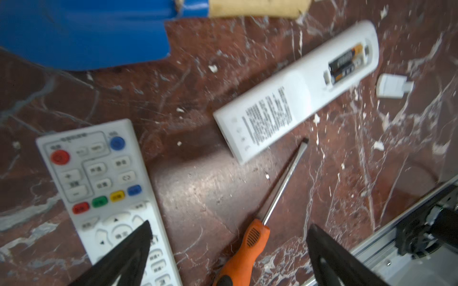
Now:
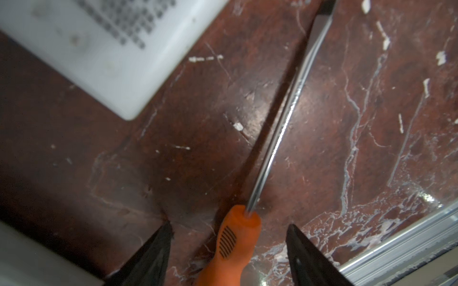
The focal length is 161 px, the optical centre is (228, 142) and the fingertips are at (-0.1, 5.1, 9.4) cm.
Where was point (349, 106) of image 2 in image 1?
[310, 178]
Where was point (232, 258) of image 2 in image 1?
[255, 246]
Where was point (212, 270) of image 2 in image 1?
[239, 256]
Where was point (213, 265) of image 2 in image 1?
[241, 252]
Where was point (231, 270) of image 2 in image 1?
[252, 256]
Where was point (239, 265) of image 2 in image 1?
[256, 255]
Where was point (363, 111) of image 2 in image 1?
[315, 182]
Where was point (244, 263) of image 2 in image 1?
[257, 255]
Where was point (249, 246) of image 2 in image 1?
[264, 240]
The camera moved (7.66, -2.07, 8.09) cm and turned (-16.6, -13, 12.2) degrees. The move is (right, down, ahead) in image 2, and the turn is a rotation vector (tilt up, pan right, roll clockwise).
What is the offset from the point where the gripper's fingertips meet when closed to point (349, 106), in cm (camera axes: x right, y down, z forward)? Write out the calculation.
In image 1: (310, 178)
Lens distortion: small
With the camera's turn undone = (310, 178) rotated by (16.6, 13, -12.2) degrees = (364, 108)
Disparity in x = 364 - 349 = 15 px
Pixels from centre = 364 - 228 = 136 px
Depth = (focal length * move right - pixels from centre * move ahead) / disparity = (161 * 7.66 - 136 * 8.09) / 15 = (1233.26 - 1100.24) / 15 = 133.02 / 15 = 8.9 cm
Right of the camera: about 6.8 cm
Down from the camera: about -1.8 cm
Offset = (right, down, depth) - fingertips = (6.8, -1.8, 8.9) - (-0.1, 5.1, 9.4) = (6.9, -6.9, -0.5) cm
Would the fingertips close on that exact spot? no
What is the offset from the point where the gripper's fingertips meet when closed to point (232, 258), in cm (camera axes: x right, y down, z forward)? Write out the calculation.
In image 1: (255, 246)
Lens distortion: small
With the camera's turn undone = (255, 246) rotated by (16.6, 13, -12.2) degrees = (305, 183)
Disparity in y = 183 - 258 = -75 px
Pixels from centre = 183 - 142 = 41 px
Depth = (focal length * move down - pixels from centre * move ahead) / disparity = (161 * (-2.07) - 41 * 8.09) / (-75) = (-333.27 - 331.69) / (-75) = -664.96 / (-75) = 8.9 cm
Right of the camera: about 0.2 cm
Down from the camera: about 6.0 cm
Offset = (right, down, depth) - fingertips = (0.2, 6.0, 8.9) - (-0.1, 5.1, 9.4) = (0.3, 0.9, -0.5) cm
Would the fingertips close on that exact spot? yes
